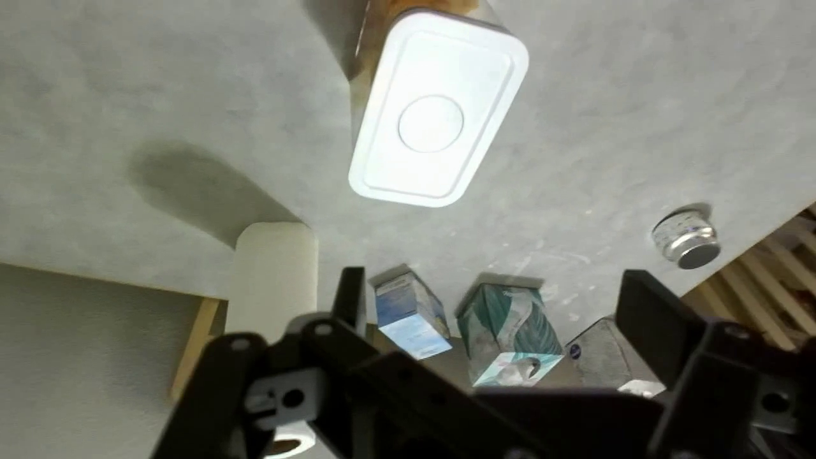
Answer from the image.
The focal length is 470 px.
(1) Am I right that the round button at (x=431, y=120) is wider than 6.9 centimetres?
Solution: No
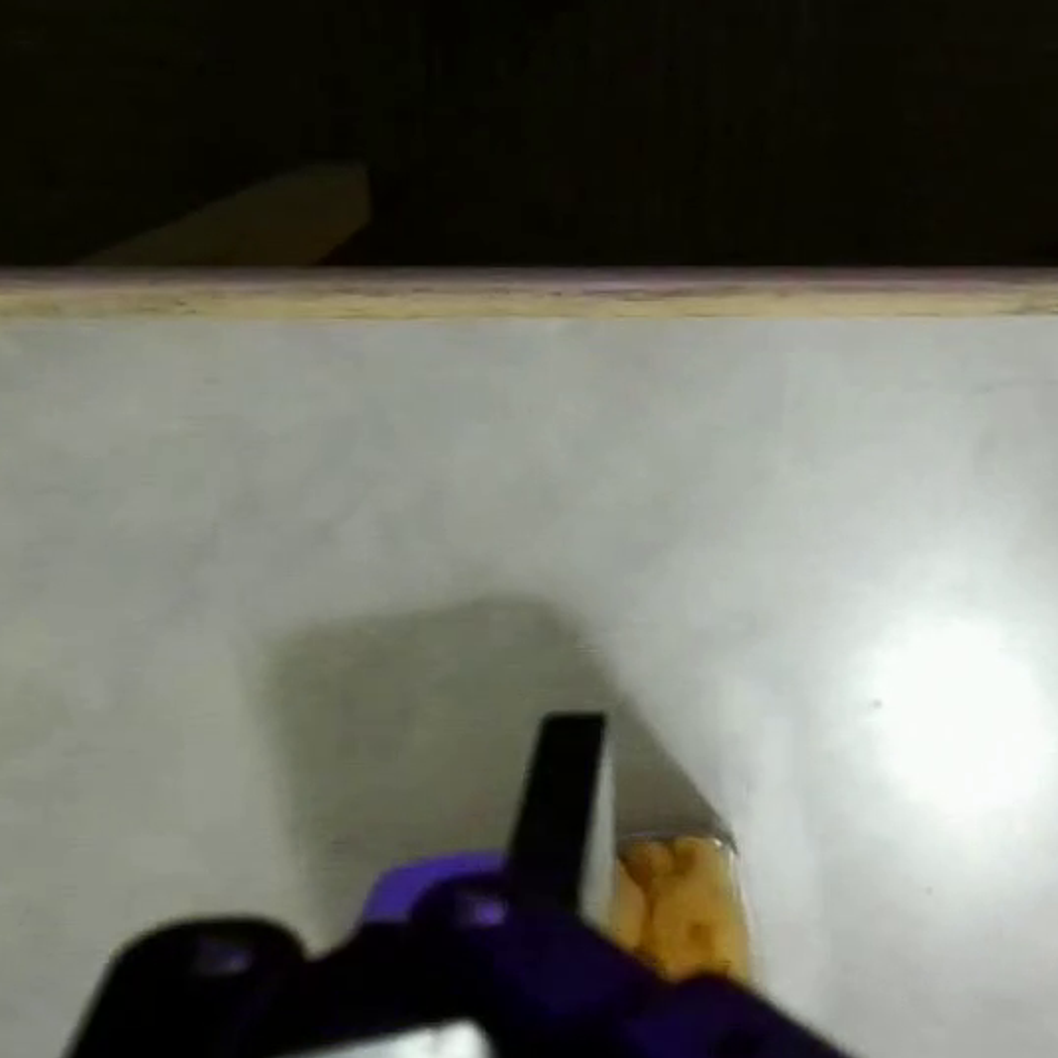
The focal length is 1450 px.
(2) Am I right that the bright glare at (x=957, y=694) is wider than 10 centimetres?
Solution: No
